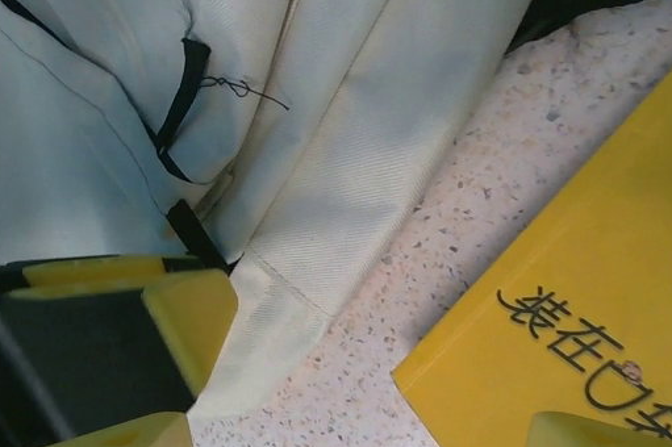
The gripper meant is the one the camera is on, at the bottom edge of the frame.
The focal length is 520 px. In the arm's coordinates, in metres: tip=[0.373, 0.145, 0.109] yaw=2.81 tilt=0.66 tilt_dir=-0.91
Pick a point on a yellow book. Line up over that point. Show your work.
Yellow book: pixel (638, 320)
Going straight down, the gripper lands at: (497, 330)
Error right in the image ≈ 0.038 m
Error up in the image ≈ 0.009 m
Image right, in the arm's axes = (cos(yaw), sin(yaw)) = (cos(2.81), sin(2.81)) = (-0.946, 0.326)
Image up, in the arm's axes = (-sin(yaw), cos(yaw)) = (-0.326, -0.946)
Move = error right · image right + error up · image up = 0.038 · (-0.946, 0.326) + 0.009 · (-0.326, -0.946) = (-0.039, 0.004) m
Goal = tip + move = (0.373, 0.145) + (-0.039, 0.004) = (0.334, 0.149) m
Distance to move = √((-0.039)² + 0.004²) = 0.039 m
Already lined up (within 0.02 m)? 0.039 ≥ 0.02, so no
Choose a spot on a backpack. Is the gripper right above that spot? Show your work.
Backpack: pixel (362, 150)
Going straight down, the gripper lands at: (497, 330)
Error right in the image ≈ -0.048 m
Error up in the image ≈ 0.057 m
Image right, in the arm's axes = (cos(yaw), sin(yaw)) = (cos(2.81), sin(2.81)) = (-0.946, 0.326)
Image up, in the arm's axes = (-sin(yaw), cos(yaw)) = (-0.326, -0.946)
Move = error right · image right + error up · image up = -0.048 · (-0.946, 0.326) + 0.057 · (-0.326, -0.946) = (0.027, -0.070) m
Goal = tip + move = (0.373, 0.145) + (0.027, -0.070) = (0.400, 0.075) m
Distance to move = √(0.027² + (-0.070)²) = 0.075 m
Lined up (within 0.02 m)? 0.075 ≥ 0.02, so no
